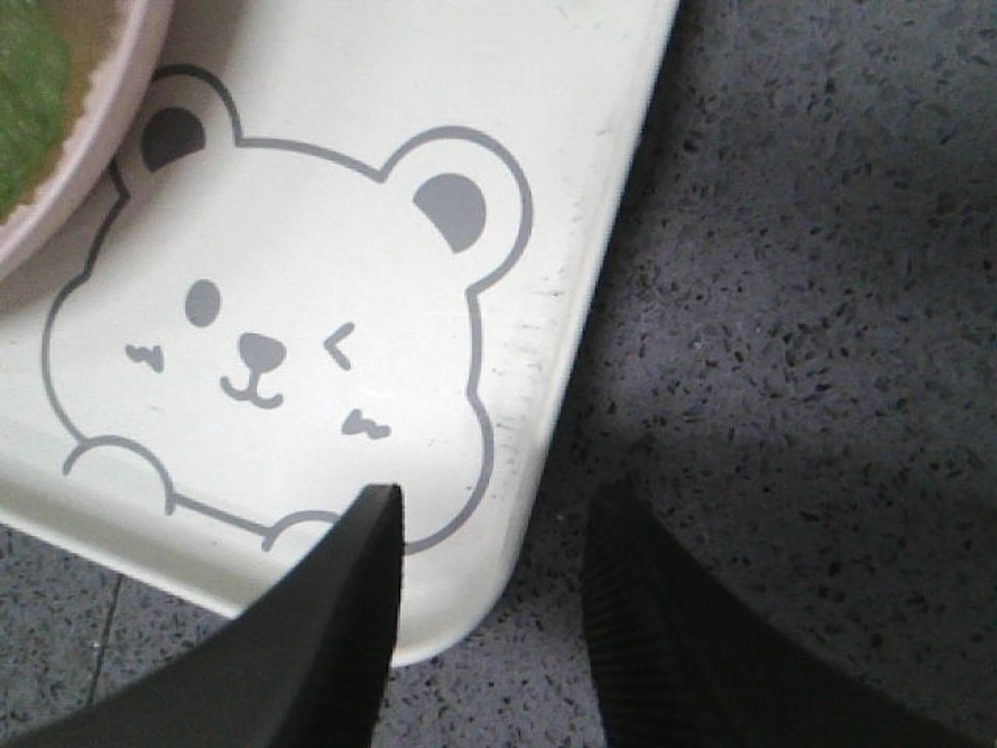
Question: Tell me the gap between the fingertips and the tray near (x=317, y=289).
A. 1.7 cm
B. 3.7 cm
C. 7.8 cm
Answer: C.

